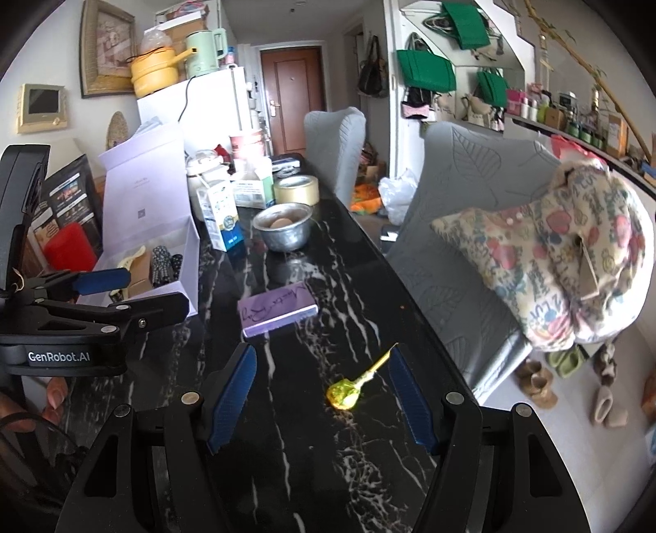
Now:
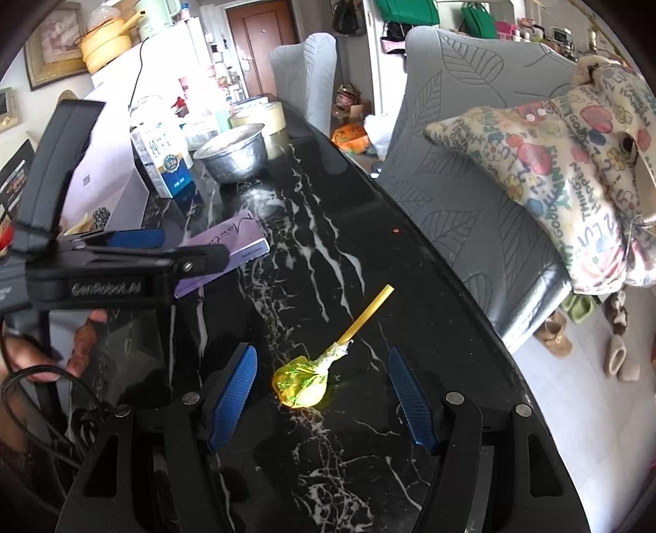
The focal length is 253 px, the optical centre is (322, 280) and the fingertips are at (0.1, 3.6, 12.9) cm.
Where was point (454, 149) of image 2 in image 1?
[450, 244]
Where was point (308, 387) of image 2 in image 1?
[350, 395]
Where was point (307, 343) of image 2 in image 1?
[344, 374]
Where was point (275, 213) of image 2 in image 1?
[319, 285]
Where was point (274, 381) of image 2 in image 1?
[329, 391]
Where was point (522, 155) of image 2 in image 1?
[496, 254]
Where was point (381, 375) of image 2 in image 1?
[388, 395]
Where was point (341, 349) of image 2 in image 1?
[370, 374]
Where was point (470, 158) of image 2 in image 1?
[461, 252]
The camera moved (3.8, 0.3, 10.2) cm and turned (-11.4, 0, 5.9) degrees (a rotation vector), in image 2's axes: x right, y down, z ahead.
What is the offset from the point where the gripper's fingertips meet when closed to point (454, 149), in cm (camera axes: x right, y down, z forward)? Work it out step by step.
Same point in image 1: (450, 244)
Lens distortion: too large to triangulate
Depth by eye ≈ 22.5 cm
Right of the camera ≈ 14.6 cm
Down from the camera ≈ -14.4 cm
From the fingertips = (right, down, depth) − fingertips = (14.6, -14.4, 22.5) − (0.1, 3.6, 12.9) = (14.5, -18.0, 9.6) cm
Is that point where the fingertips would close? no
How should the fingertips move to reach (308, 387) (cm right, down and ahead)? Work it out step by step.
Same point in image 1: (350, 395)
Lens distortion: too large to triangulate
Depth by eye ≈ 11.0 cm
Right of the camera ≈ -0.7 cm
Down from the camera ≈ 5.0 cm
From the fingertips = (right, down, depth) − fingertips = (-0.7, 5.0, 11.0) − (0.1, 3.6, 12.9) = (-0.8, 1.4, -1.9) cm
Is that point where the fingertips would close? yes
